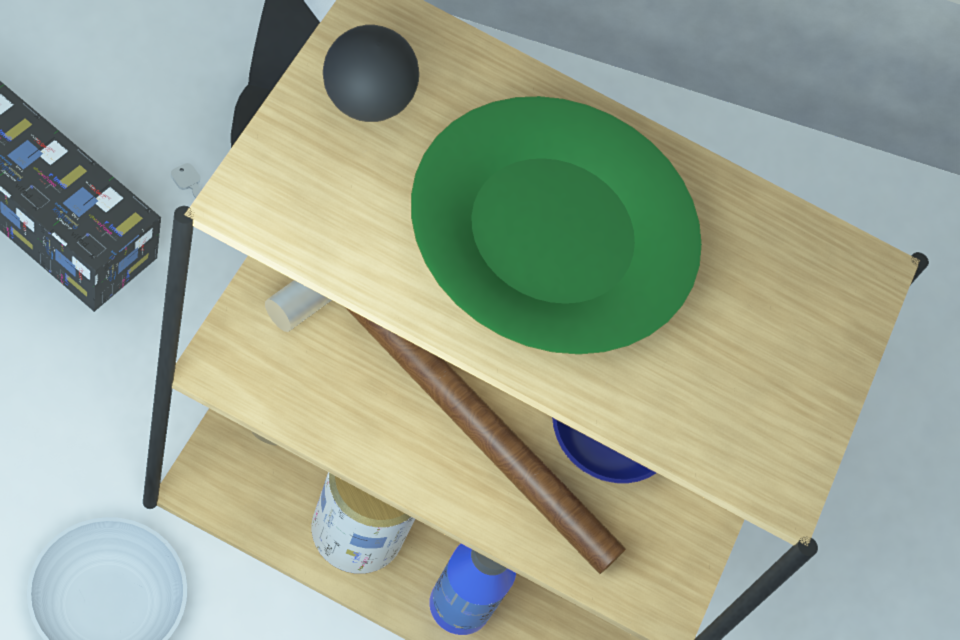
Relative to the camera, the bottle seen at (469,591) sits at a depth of 1.25 metres.
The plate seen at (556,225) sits 1.00 metres from the camera.
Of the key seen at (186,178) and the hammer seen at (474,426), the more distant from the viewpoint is the key.
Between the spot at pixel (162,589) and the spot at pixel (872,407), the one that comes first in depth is the spot at pixel (162,589).
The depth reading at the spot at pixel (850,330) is 1.02 metres.
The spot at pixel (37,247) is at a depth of 1.38 metres.
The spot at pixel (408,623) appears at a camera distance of 1.32 metres.
